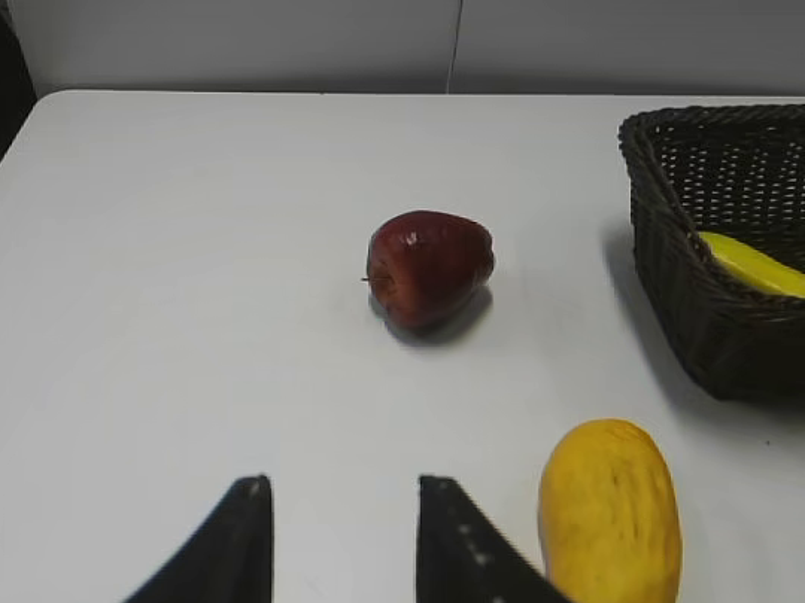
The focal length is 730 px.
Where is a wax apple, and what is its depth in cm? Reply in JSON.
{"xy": [428, 267], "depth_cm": 41.0}
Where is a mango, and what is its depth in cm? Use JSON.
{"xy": [611, 524], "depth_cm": 30.4}
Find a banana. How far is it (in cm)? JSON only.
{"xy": [753, 264], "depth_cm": 41.6}
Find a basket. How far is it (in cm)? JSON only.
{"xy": [707, 304], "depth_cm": 35.4}
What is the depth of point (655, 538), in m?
0.299
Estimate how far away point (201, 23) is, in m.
0.623
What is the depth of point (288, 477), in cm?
38.2
